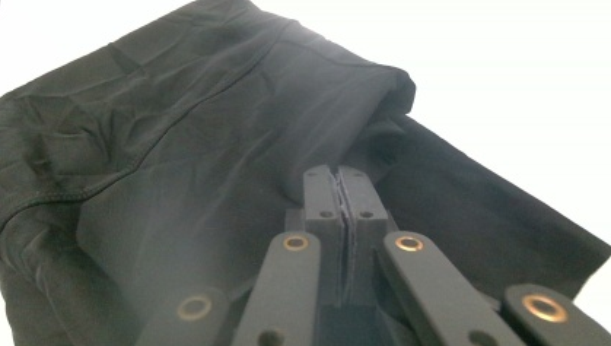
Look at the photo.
3D dist the spot at pixel (242, 219) to the spot at pixel (286, 66) ... 10.5 cm
the spot at pixel (286, 66) distance from viewpoint ... 19.7 cm
lens-to-spot at pixel (94, 116) distance ... 20.7 cm
camera-to-spot at pixel (271, 37) distance ... 21.3 cm
the spot at pixel (218, 269) distance from lens ... 12.7 cm
depth to the spot at pixel (242, 219) ... 14.2 cm
the spot at pixel (353, 22) compared to the spot at pixel (216, 187), nearer ... the spot at pixel (216, 187)
